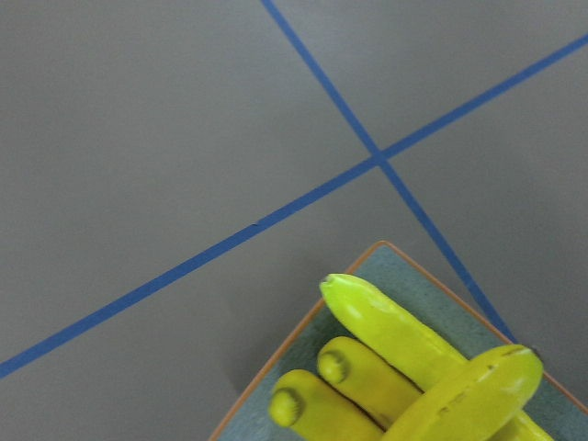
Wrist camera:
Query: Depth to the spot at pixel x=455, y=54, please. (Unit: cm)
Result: 44.2 centimeters.
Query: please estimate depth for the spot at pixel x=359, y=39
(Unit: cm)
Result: 43.5 centimeters.
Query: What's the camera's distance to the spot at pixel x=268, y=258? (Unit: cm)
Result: 36.5 centimeters.
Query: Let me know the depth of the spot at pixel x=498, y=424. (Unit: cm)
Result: 21.8 centimeters.
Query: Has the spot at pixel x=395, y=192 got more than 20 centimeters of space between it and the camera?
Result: Yes.
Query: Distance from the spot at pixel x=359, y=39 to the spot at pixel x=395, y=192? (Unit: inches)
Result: 6.6 inches.
